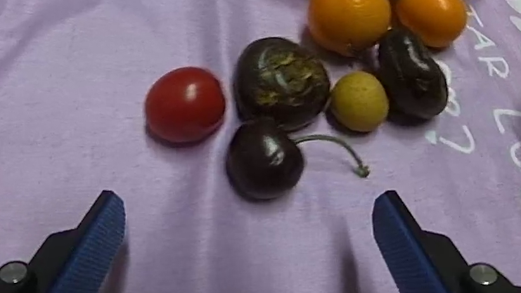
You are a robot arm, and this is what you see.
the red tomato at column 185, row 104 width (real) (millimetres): 31
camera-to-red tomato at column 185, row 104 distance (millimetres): 142
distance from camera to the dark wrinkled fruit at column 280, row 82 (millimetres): 153
